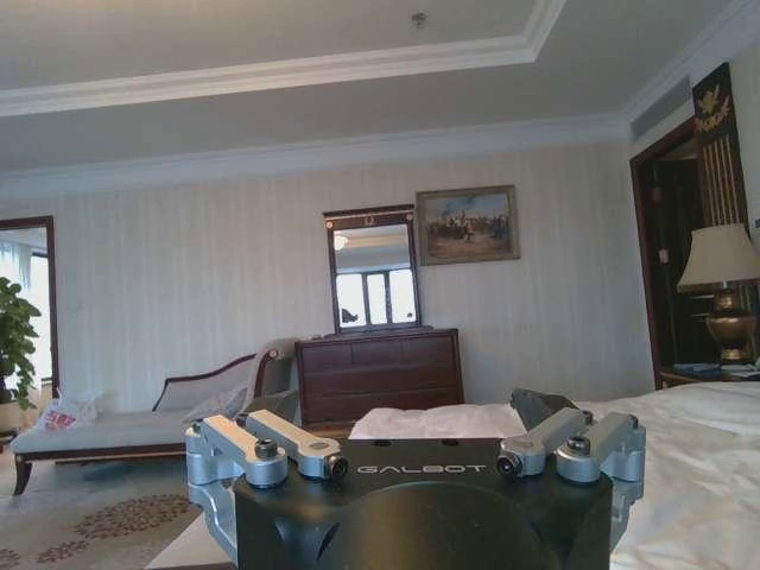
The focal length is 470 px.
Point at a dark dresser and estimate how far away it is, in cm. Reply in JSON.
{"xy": [378, 375], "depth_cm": 326.9}
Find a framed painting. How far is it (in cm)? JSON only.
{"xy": [469, 225], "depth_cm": 377.0}
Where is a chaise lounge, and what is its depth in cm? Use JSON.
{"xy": [144, 420], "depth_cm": 327.5}
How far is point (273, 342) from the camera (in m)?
3.15
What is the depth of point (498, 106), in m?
3.49
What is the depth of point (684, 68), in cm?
295.2
